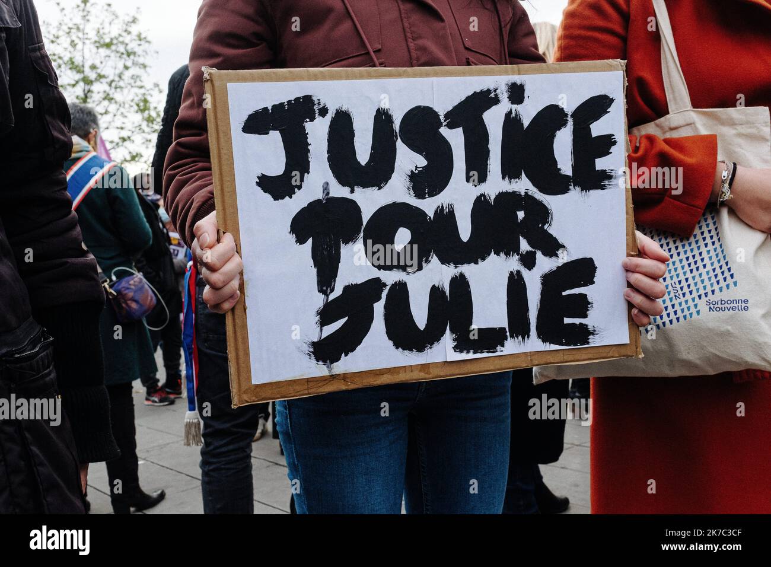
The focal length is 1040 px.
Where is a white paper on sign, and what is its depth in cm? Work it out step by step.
Position in the image: (484, 279)
Opposite edges: (241, 248), (623, 213)
Span in the image = √((623 - 241)² + (248 - 213)²) = 384 px
True span ≈ 44.8 cm
Depth = focal length × true span / span in the image = 1040 × 44.8 / 384 = 121.3 cm
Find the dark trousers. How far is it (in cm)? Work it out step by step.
Position in the image: (223, 421)
Opposite edges: (200, 277), (234, 512)
Span in the image = √((234 - 200)² + (512 - 277)²) = 237 px
True span ≈ 40.2 cm
Depth = focal length × true span / span in the image = 1040 × 40.2 / 237 = 176.4 cm
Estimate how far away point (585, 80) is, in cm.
124.4
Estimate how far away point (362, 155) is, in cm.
120.2
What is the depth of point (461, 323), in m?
1.227
